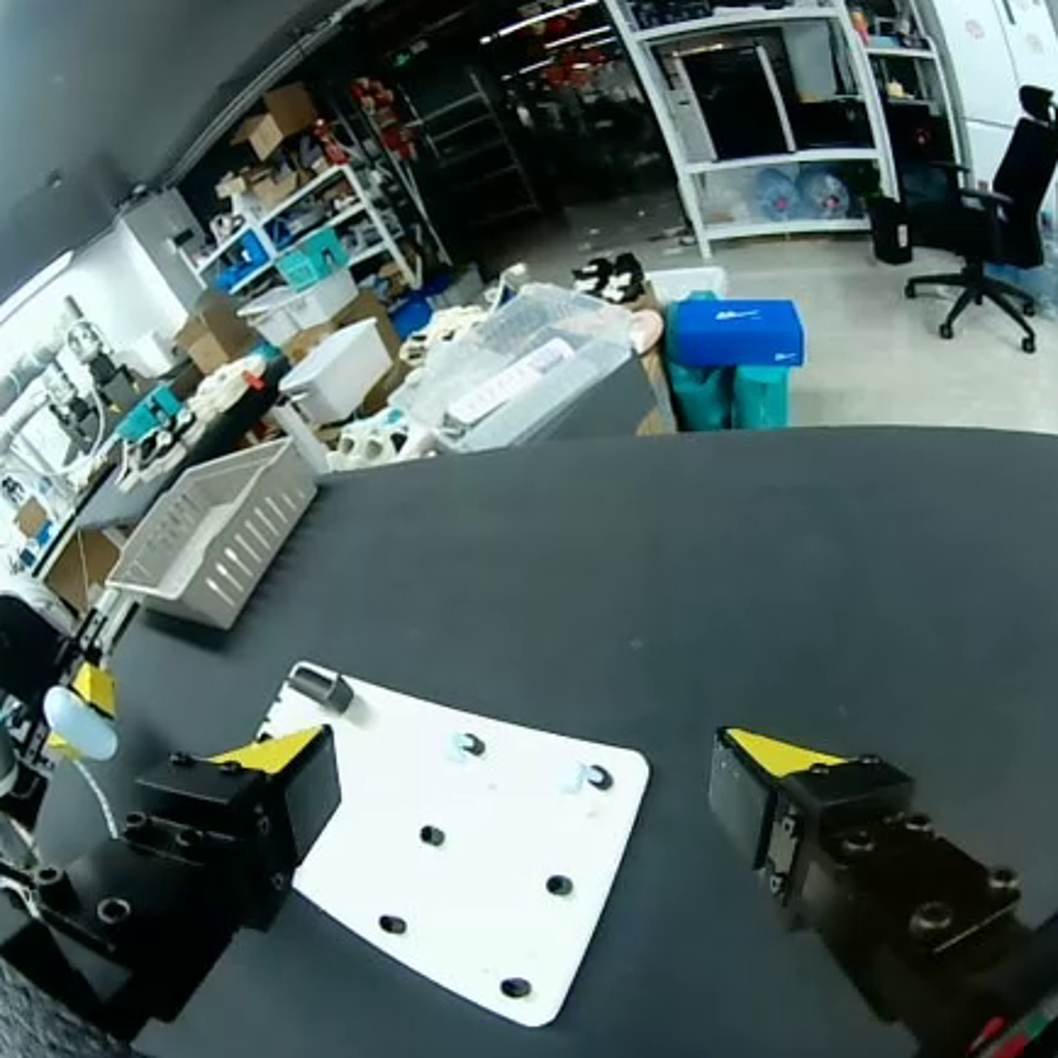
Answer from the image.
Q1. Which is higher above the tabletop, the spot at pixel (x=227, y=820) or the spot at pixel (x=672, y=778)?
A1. The spot at pixel (x=227, y=820)

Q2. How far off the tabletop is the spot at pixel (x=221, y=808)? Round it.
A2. Roughly 22 cm

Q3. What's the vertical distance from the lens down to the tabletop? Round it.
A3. Roughly 26 cm

